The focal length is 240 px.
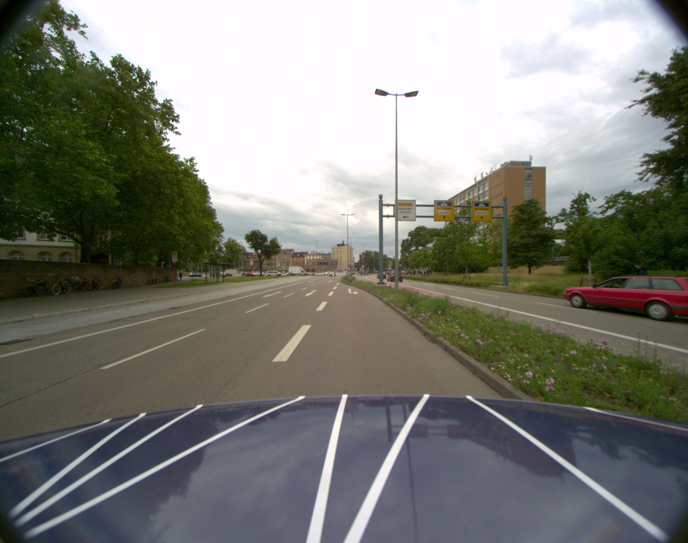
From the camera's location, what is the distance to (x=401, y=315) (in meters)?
8.28

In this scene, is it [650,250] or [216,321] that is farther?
[650,250]

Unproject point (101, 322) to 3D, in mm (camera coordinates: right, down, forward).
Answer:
(-9520, 1898, 9419)

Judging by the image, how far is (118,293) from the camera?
1797 centimetres

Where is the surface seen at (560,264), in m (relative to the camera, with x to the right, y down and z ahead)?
(31.44, -1.42, 35.25)

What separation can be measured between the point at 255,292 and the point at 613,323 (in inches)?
853

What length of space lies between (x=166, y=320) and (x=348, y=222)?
38.5 metres

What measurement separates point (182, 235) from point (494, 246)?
173 ft

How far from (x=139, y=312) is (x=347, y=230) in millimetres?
36961

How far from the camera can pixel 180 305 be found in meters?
14.1

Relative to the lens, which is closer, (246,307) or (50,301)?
(246,307)

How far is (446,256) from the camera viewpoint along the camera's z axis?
170 feet

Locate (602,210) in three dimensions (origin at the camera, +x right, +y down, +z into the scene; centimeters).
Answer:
(2973, -730, 2787)

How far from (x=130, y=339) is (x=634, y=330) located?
14.1 meters

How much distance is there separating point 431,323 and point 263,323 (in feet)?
18.2

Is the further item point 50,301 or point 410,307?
point 50,301

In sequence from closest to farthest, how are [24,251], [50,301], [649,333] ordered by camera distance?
[649,333]
[50,301]
[24,251]

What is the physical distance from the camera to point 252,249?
56.2m

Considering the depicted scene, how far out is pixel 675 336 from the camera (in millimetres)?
6246

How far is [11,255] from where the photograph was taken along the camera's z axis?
3681 cm

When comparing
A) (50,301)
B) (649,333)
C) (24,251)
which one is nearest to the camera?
(649,333)

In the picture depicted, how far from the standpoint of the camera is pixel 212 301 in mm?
16117

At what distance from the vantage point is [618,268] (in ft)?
63.8
